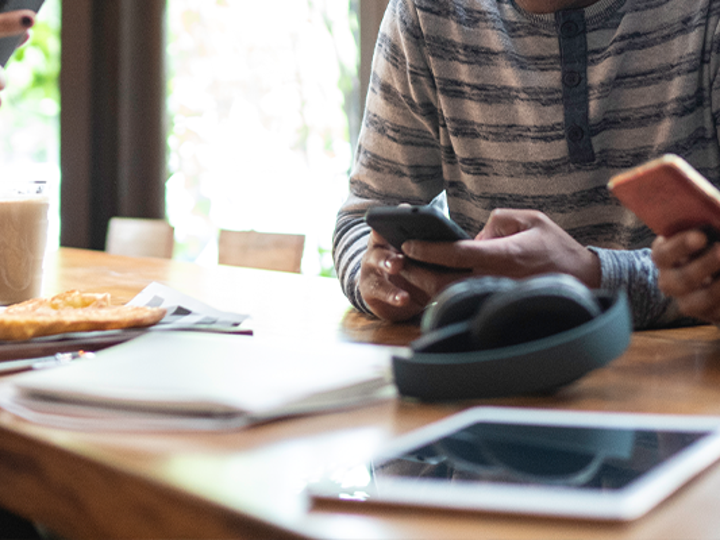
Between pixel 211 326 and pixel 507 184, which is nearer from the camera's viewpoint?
pixel 211 326

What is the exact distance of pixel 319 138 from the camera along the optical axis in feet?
12.1

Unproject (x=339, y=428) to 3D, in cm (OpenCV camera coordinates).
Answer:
(-1, 9, 65)

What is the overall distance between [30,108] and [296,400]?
4328 millimetres

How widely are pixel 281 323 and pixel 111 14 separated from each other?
3404 millimetres

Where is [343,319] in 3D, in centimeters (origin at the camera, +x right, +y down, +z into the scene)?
(-2, 6, 124)

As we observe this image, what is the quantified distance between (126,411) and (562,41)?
40.8 inches

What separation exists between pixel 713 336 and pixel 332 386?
1.67 feet

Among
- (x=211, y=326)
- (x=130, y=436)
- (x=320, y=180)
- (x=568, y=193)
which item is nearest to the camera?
(x=130, y=436)

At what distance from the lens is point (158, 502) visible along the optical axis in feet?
1.78

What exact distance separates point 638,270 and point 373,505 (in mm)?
716

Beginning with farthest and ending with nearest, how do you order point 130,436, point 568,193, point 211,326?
point 568,193, point 211,326, point 130,436

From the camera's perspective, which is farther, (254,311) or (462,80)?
(462,80)

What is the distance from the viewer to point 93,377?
0.72 metres

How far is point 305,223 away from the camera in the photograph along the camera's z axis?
12.3 ft

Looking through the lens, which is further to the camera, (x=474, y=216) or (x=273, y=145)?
(x=273, y=145)

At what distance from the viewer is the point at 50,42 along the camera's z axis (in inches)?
181

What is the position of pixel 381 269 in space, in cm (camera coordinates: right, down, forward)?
(2, 0, 115)

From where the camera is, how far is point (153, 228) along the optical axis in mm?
2935

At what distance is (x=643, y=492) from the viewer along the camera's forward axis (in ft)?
1.53

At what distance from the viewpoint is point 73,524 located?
0.62m

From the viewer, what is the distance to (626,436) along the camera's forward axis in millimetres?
581

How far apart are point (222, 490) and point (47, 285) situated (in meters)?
1.21
